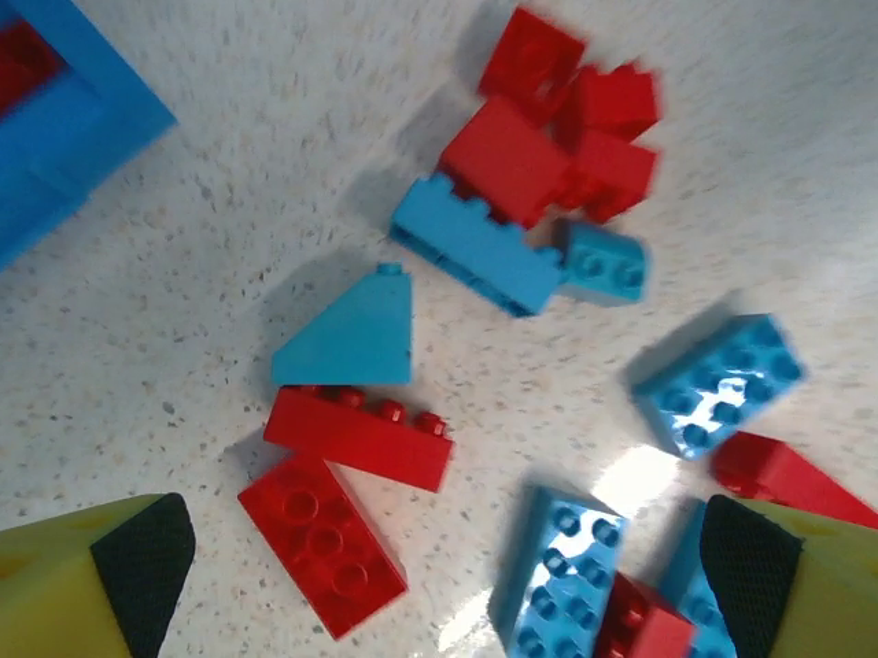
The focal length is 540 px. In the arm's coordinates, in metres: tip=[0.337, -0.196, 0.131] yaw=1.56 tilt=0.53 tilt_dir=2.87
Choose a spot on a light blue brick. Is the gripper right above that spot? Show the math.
Light blue brick: at (550, 609)
Going straight down, the gripper lands at: (407, 436)
Offset right in the image: about 0.056 m
Offset up in the image: about -0.068 m
Image right, in the arm's axes = (cos(yaw), sin(yaw)) = (cos(1.56), sin(1.56)) = (0.011, 1.000)
Image up, in the arm's axes = (-sin(yaw), cos(yaw)) = (-1.000, 0.011)
Move = offset right * image right + offset up * image up = 0.056 * (0.011, 1.000) + (-0.068) * (-1.000, 0.011) = (0.069, 0.055) m
Target = tip + move = (0.337, -0.196) + (0.069, 0.055) = (0.406, -0.141) m
Length of the move = sqrt(0.069^2 + 0.055^2) = 0.088 m
Lined up (within 0.02 m)? 0.088 >= 0.02, so no
